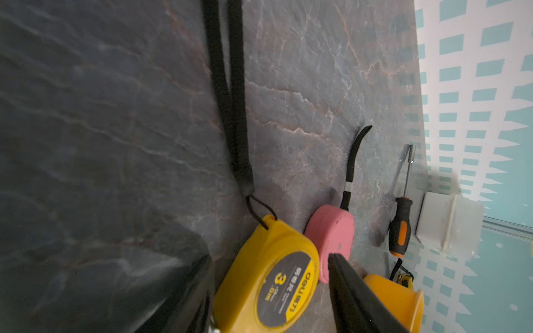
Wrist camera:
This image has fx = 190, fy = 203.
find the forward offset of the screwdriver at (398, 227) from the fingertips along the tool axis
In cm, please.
18.1 cm
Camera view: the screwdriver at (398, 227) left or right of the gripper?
right
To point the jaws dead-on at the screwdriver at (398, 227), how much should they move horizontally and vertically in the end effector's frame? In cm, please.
22.7 cm right, then 15.6 cm down
